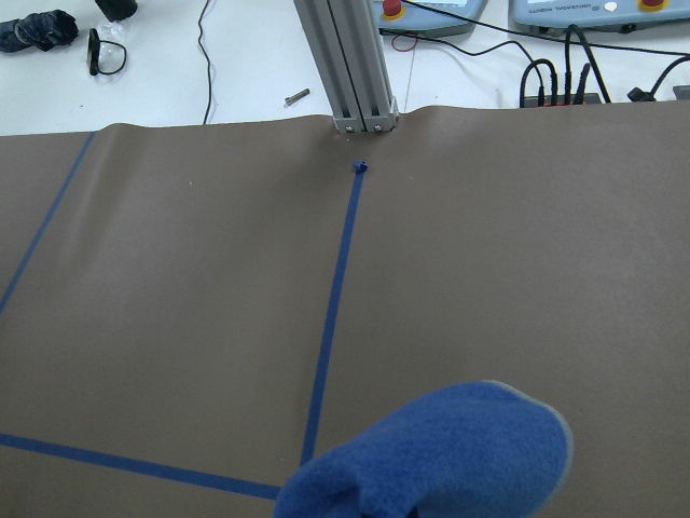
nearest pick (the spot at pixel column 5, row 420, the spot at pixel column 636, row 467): the spot at pixel column 636, row 467
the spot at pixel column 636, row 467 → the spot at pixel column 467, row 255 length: 206 mm
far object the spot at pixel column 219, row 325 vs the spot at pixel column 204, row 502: the spot at pixel column 219, row 325
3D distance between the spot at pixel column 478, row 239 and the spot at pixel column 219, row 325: 260 mm
